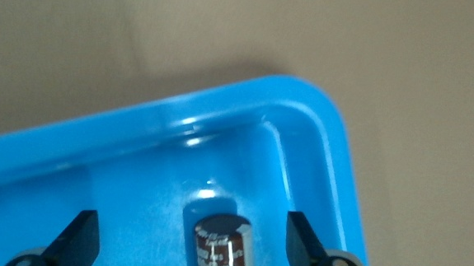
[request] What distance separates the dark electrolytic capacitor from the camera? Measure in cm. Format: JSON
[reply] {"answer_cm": 14.8}
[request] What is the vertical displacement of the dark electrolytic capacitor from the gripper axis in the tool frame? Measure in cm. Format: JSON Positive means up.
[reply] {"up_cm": -0.6}
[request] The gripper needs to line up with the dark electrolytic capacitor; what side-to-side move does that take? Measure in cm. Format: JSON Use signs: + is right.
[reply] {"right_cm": 1.5}
